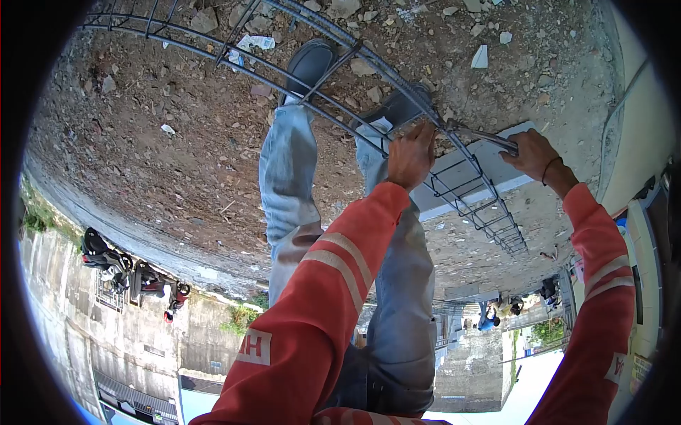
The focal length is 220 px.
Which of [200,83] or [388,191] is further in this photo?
[200,83]

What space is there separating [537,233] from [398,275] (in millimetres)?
1938

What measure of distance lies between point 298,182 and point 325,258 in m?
0.25

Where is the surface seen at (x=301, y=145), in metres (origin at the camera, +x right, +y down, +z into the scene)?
(-0.123, -0.167, 0.496)

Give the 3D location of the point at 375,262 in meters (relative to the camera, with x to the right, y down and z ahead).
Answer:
(0.032, 0.067, 0.300)

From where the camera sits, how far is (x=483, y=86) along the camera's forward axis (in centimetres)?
50.3

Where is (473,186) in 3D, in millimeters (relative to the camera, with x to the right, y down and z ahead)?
(405, -96, 644)

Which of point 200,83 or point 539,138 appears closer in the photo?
point 539,138

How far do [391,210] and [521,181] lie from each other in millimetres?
620

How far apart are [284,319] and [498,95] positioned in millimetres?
808

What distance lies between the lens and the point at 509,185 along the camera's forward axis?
615mm

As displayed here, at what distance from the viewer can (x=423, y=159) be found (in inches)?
14.21

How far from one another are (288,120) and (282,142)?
59 mm

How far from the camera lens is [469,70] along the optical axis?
463 mm

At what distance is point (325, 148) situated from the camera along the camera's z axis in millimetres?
779

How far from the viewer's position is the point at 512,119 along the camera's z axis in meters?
0.59

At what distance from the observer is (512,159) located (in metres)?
0.33

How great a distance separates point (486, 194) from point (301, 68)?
71.3 centimetres

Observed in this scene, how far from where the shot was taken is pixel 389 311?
0.38m

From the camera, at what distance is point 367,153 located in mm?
578
